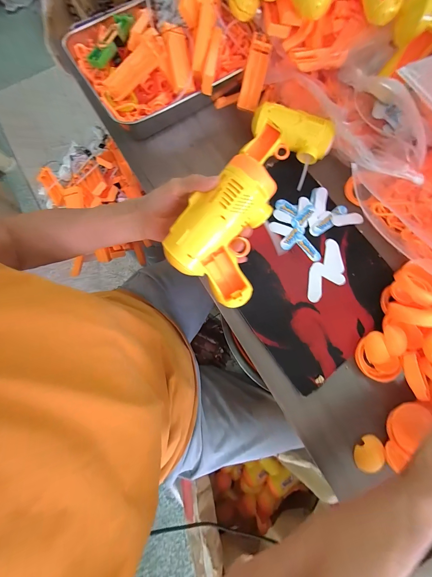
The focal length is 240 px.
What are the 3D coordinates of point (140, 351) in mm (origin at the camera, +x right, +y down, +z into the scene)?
(-90, 72, 309)

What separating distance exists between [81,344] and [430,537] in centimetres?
34.9

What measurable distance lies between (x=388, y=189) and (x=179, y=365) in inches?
16.62

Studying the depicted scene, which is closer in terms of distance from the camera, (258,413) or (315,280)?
(315,280)

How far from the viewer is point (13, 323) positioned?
0.616 feet

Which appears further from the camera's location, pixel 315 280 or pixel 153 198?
pixel 315 280

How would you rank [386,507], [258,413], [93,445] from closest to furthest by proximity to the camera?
[93,445], [386,507], [258,413]

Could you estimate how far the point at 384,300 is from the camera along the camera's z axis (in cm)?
35.2

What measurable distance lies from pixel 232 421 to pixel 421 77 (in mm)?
589

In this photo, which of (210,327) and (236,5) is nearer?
(236,5)

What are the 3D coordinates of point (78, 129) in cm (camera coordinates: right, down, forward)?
(-76.7, -89.9, 129.5)

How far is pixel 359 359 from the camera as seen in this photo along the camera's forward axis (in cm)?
34.7

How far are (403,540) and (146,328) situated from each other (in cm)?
32.9

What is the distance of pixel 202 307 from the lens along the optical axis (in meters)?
0.521

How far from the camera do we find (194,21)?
1.140 ft

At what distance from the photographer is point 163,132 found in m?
0.422

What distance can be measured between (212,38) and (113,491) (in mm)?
574

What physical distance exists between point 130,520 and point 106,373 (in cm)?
10.6

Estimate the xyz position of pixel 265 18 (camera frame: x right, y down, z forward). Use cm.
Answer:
(8.0, -43.4, 34.0)

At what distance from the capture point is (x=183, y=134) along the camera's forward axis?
423mm

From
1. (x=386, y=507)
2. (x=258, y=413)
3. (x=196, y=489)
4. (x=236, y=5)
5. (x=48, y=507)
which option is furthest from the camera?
(x=196, y=489)

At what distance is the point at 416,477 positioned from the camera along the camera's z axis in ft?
0.823

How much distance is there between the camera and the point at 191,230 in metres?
0.242
